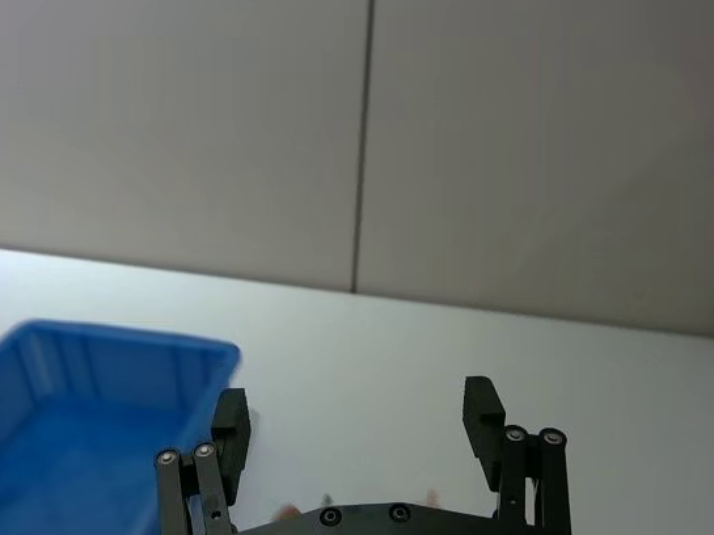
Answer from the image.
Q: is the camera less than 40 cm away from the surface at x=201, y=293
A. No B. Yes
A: A
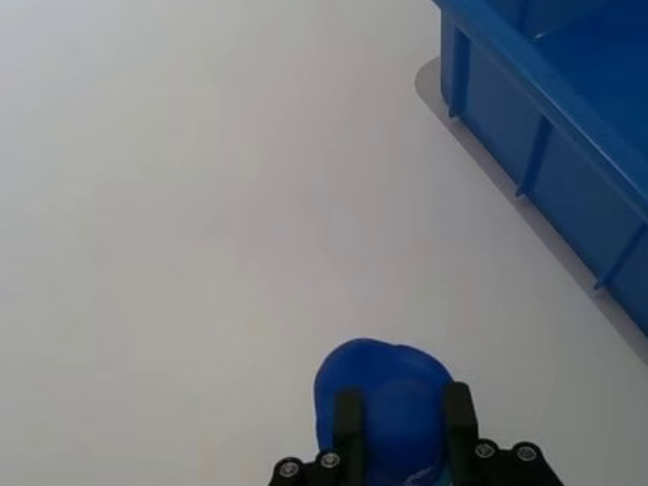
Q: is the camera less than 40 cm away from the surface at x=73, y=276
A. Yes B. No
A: A
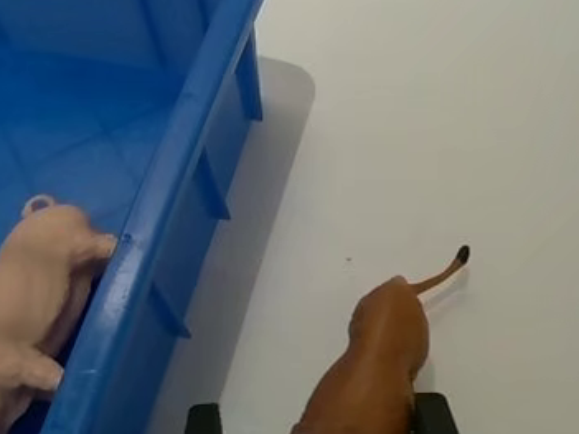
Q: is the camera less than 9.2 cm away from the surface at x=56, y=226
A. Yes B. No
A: B
